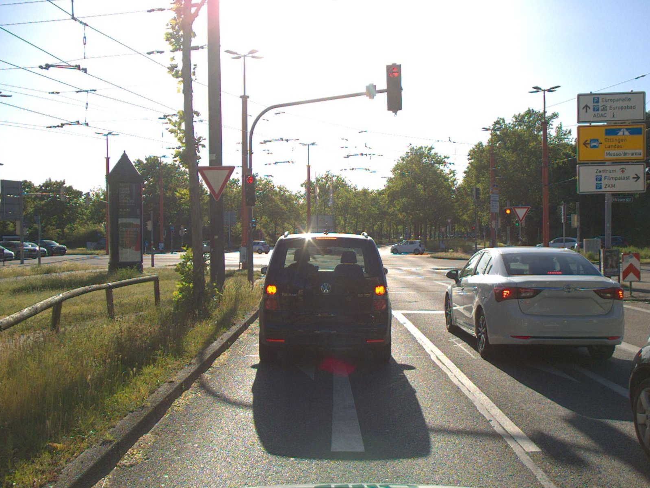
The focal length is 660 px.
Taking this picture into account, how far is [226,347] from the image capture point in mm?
9157

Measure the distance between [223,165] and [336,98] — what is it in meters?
4.46

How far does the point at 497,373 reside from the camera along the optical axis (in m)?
7.83

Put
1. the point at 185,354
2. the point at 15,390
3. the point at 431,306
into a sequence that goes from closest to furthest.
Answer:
the point at 15,390
the point at 185,354
the point at 431,306

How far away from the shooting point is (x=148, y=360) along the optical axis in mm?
7436

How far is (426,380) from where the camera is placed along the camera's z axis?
293 inches

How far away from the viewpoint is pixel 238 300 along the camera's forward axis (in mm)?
13093

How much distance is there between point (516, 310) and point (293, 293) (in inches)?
110

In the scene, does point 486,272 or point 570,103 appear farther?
point 570,103

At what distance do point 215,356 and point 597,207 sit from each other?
67.6 m

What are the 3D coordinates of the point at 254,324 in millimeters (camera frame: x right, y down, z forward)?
(-1307, 1425, 12166)

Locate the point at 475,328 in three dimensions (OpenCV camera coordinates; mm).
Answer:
(2251, 1209, 9799)

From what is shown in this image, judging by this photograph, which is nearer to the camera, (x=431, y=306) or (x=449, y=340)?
(x=449, y=340)

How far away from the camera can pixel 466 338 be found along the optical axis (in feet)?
34.9

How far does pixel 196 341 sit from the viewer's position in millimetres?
8999

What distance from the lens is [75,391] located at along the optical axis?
595 cm

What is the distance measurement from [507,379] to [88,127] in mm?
17894

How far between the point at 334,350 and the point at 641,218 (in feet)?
214

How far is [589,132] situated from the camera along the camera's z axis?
2231 cm

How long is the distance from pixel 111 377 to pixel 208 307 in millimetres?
5787

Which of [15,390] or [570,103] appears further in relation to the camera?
[570,103]

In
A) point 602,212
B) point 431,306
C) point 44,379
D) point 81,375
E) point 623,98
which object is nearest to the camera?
point 44,379

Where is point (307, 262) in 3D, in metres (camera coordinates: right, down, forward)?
(-0.22, 0.21, 8.13)
